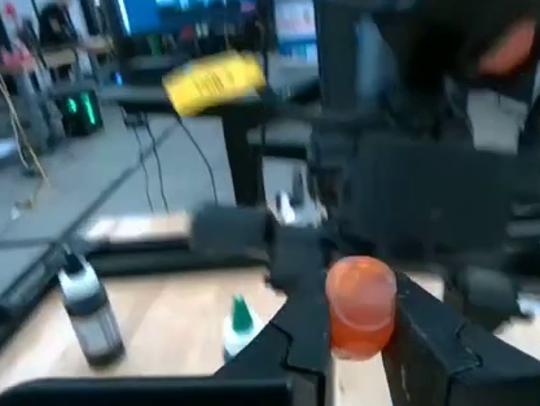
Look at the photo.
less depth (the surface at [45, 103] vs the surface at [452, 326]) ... surface at [452, 326]
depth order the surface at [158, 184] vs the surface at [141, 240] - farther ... surface at [158, 184]
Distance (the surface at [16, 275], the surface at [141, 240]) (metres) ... 2.10
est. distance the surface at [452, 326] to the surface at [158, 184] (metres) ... 3.33
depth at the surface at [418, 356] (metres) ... 0.07
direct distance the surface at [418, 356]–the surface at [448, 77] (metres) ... 0.11
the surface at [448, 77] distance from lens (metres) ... 0.15
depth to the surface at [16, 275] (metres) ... 2.32
